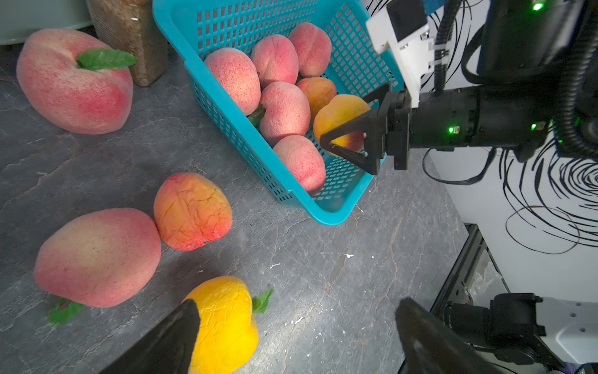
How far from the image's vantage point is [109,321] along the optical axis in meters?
0.19

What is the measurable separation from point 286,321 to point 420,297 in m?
0.29

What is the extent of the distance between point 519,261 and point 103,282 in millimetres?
847

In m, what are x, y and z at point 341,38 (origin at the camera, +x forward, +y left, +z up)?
(0.405, -0.087, 0.274)

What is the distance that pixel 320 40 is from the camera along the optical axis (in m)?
0.34

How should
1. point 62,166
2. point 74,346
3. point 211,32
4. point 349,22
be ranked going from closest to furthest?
point 74,346 → point 62,166 → point 211,32 → point 349,22

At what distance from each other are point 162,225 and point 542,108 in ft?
1.10

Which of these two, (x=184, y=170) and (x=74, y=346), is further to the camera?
(x=184, y=170)

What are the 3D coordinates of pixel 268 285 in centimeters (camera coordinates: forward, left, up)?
(26.8, 3.7, -11.5)

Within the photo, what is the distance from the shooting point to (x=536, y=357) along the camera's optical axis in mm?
312

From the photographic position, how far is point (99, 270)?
0.15 m

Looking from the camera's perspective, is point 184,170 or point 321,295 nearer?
point 184,170

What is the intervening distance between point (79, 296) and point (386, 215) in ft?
1.41

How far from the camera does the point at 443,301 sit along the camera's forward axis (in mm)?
430

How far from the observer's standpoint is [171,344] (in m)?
0.07

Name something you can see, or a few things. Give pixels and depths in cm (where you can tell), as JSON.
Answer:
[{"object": "basket", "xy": [324, 210]}, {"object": "orange-red peach", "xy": [192, 212], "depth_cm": 18.9}, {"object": "yellow peach", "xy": [227, 324], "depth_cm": 17.3}, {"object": "yellow-orange peach", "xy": [339, 109], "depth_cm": 25.5}]

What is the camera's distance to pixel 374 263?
36.9 cm

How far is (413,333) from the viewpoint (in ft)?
0.27
